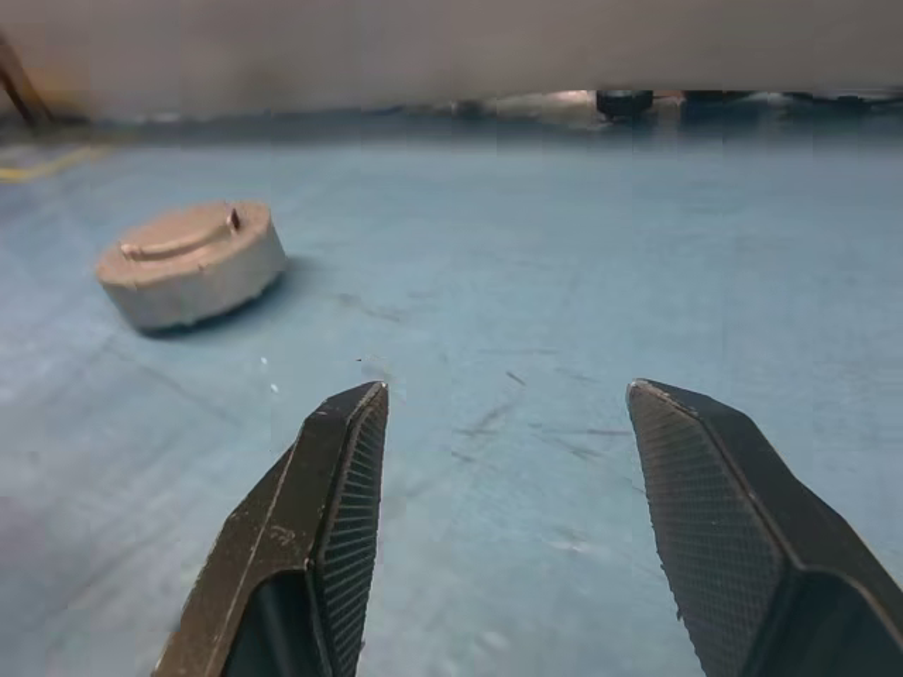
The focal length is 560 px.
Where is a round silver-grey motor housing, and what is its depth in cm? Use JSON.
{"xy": [202, 260], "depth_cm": 26.7}
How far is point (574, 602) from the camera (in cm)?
14.5
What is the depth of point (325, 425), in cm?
8.0
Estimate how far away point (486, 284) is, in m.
0.279
